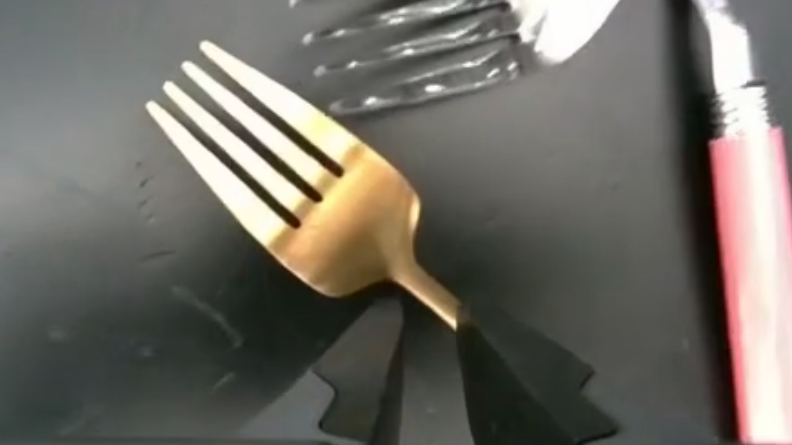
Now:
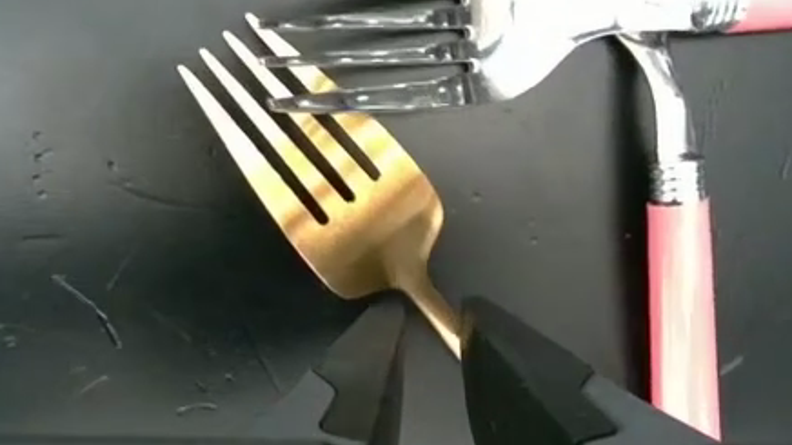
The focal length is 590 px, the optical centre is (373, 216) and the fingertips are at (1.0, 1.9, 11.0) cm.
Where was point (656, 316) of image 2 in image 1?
[729, 266]
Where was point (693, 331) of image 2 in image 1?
[774, 276]
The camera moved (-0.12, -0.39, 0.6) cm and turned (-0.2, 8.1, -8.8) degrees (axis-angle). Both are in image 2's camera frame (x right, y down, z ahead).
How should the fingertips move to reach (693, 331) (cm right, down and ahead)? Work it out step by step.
Match in image 1: (774, 276)
Lens distortion: too large to triangulate
Depth ≈ 12.5 cm
Right of the camera = (x − centre x) × depth / focal length = (693 − 373) × 12.5 / 590 = 6.8 cm
Down from the camera = (y − centre y) × depth / focal length = (331 − 216) × 12.5 / 590 = 2.4 cm
Offset = (right, down, depth) − fingertips = (6.8, 2.4, 12.5) − (1.0, 1.9, 11.0) = (5.8, 0.5, 1.5) cm
Between the fingers? no
